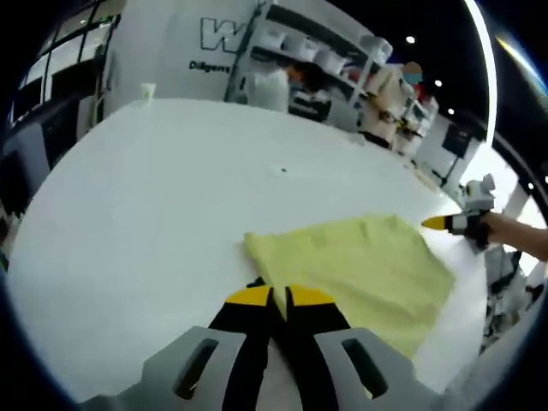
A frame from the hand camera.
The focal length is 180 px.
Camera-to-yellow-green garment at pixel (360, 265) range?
205 millimetres
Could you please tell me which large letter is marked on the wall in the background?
A large letter W is marked on the wall.
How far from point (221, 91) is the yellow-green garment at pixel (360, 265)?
2389 millimetres
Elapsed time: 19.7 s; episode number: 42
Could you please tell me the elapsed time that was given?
The elapsed time given is 19.7 s.
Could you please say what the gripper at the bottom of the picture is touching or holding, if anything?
The gripper's yellow tips are at the near edge of the yellow-green fabric, though it is unclear whether they are gripping it.
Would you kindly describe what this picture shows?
A wide-angle view from a gripper shows a yellow-green cloth on a white table, with a second yellow-tipped gripper at the right and people and shelves in the background.
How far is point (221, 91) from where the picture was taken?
1859 millimetres
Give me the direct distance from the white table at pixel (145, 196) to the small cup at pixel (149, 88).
574 millimetres
